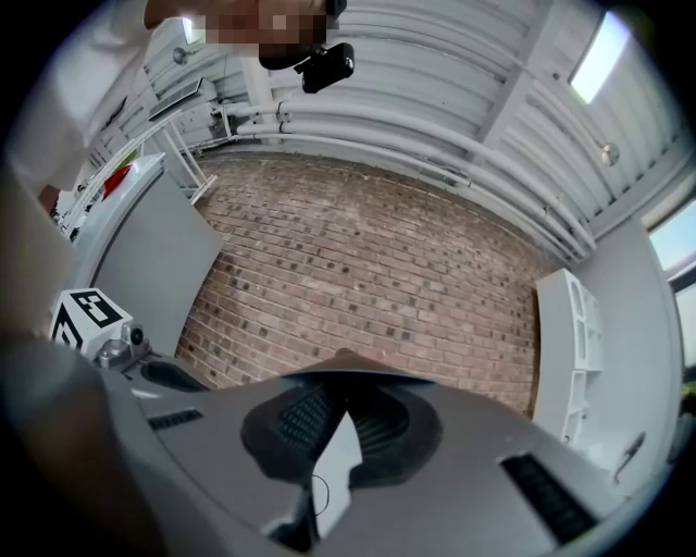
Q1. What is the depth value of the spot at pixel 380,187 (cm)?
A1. 112.0

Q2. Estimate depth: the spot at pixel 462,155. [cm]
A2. 113.2

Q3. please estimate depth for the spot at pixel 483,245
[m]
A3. 1.013

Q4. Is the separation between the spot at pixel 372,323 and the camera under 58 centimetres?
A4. No.

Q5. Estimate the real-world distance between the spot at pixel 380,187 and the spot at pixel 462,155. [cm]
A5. 95.1

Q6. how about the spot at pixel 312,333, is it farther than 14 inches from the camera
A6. Yes.

